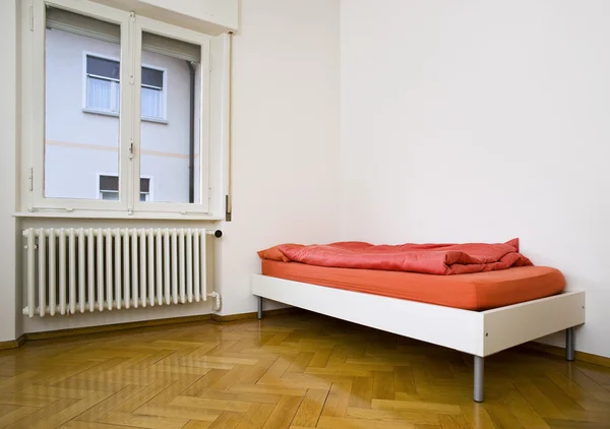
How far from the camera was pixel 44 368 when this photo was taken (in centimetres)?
189

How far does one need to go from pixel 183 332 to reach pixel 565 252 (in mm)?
2256

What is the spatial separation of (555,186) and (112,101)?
274 centimetres

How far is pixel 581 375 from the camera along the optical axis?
1820mm

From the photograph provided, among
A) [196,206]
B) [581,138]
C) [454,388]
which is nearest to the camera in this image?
[454,388]

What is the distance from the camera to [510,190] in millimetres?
2342

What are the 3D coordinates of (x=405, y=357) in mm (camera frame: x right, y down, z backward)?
(513, 732, -2086)

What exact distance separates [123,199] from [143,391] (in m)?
1.47

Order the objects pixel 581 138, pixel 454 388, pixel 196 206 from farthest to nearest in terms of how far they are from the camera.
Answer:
1. pixel 196 206
2. pixel 581 138
3. pixel 454 388

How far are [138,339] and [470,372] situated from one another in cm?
185

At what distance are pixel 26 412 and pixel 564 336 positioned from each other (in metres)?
2.42

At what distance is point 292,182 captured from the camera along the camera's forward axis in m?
3.33

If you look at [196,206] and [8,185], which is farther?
[196,206]

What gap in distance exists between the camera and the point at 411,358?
2.07 meters

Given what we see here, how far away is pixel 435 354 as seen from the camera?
212cm

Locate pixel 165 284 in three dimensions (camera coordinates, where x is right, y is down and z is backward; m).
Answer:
(-0.93, 0.46, -2.71)

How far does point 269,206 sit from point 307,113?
0.88m

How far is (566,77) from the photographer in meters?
2.12

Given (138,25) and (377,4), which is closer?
(138,25)

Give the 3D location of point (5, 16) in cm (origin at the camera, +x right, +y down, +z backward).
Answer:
(-167, -110, -227)

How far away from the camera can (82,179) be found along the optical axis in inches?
102

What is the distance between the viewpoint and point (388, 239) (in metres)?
3.13

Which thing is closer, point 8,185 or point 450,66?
point 8,185
